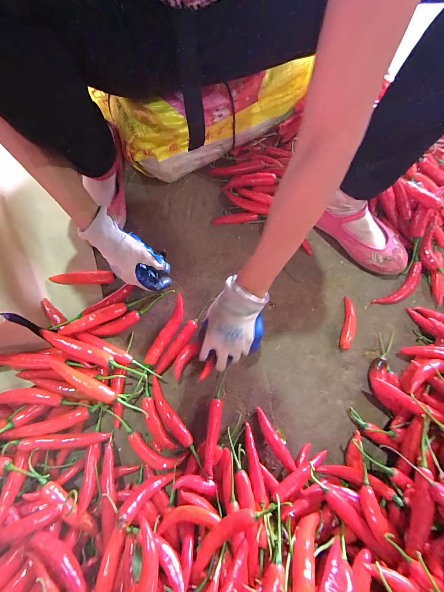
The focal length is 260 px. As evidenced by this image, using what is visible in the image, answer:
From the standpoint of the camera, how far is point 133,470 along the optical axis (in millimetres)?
420

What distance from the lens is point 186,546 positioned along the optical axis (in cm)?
35.2

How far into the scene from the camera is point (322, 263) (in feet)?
1.699

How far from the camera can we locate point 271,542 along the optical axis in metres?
0.350

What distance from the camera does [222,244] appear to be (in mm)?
522

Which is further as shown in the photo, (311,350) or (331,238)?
(331,238)

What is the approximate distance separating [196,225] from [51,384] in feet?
1.251

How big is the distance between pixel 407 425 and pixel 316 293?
248mm

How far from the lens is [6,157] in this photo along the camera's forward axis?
48.3 cm

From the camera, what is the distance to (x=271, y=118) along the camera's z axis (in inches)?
20.68

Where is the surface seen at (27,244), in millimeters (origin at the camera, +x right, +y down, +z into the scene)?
(-367, -98, 477)

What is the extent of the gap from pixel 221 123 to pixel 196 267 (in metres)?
0.276

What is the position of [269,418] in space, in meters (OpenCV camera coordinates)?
(0.080, 0.208, 0.448)

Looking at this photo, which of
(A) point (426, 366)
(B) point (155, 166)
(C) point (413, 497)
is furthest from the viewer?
(B) point (155, 166)

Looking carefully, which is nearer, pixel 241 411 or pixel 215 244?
pixel 241 411

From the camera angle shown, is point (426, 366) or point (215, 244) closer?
point (426, 366)

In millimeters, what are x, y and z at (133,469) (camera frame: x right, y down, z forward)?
(-143, 278, 420)

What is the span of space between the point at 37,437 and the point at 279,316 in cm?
43.9

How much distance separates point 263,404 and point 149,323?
0.814 ft

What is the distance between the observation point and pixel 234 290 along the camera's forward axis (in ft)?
1.229

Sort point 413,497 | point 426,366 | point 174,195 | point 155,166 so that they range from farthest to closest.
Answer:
point 174,195, point 155,166, point 426,366, point 413,497

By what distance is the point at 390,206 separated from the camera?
51.0cm

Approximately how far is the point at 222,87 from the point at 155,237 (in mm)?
291
